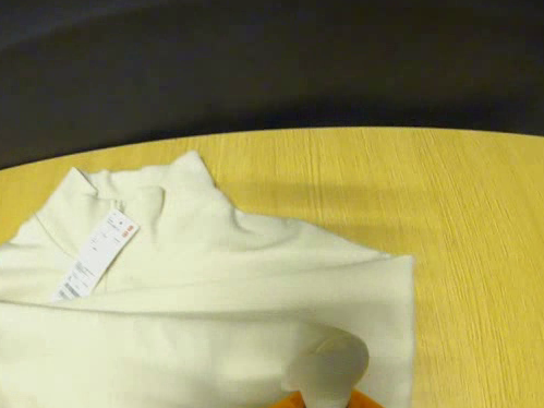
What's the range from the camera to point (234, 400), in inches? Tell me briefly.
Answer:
Roughly 8.1 in.
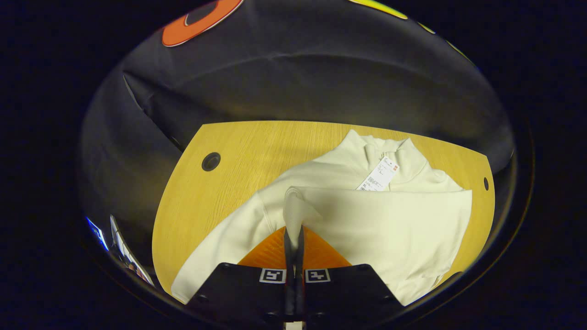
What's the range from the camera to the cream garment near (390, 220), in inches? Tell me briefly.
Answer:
Roughly 7.7 in.
